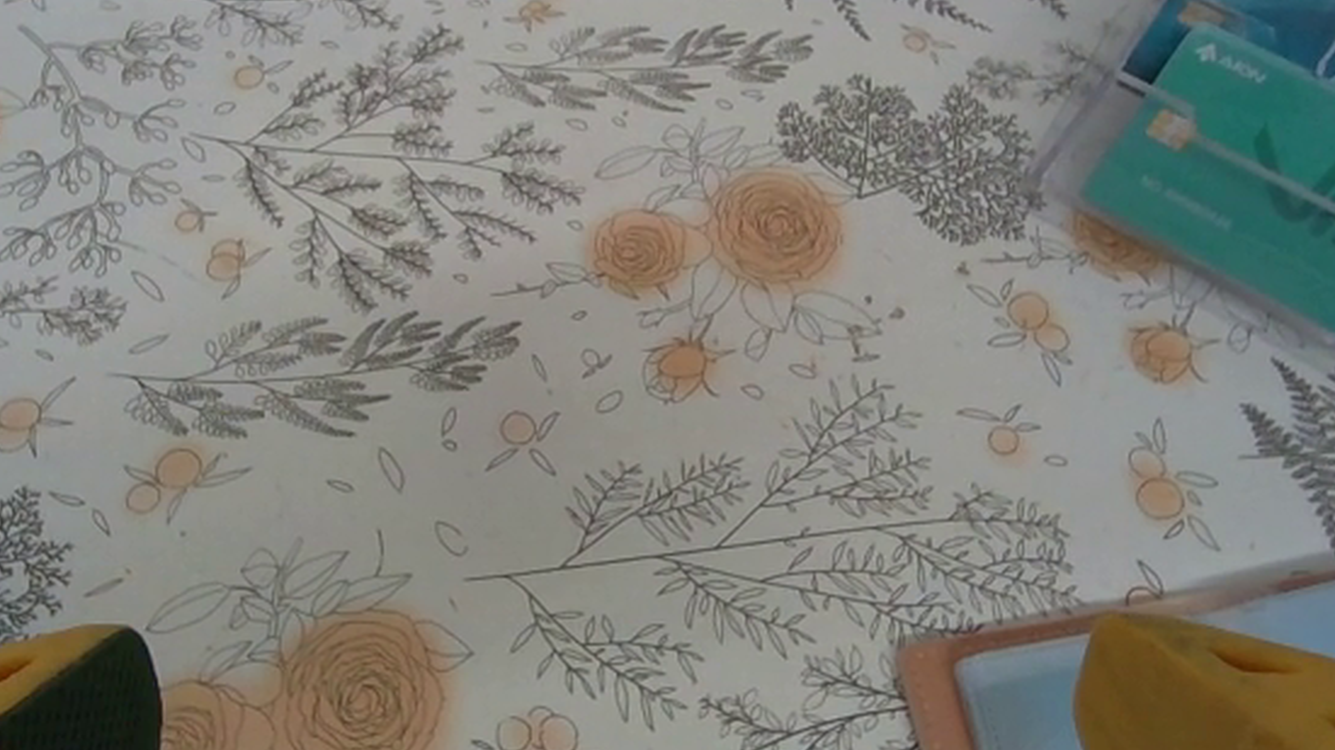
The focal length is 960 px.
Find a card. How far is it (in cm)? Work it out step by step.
Pixel: (1190, 178)
Edge pixels: (1223, 275), (1320, 80)
Apparent span = sqrt((1320 - 1223)^2 + (275 - 80)^2) = 218 px
True span ≈ 5.7 cm
Distance from the camera = focal length * true span / apparent span = 960 * 5.7 / 218 = 25.1 cm
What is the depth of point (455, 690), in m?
0.230
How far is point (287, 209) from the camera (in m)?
0.287
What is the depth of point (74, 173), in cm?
29.0
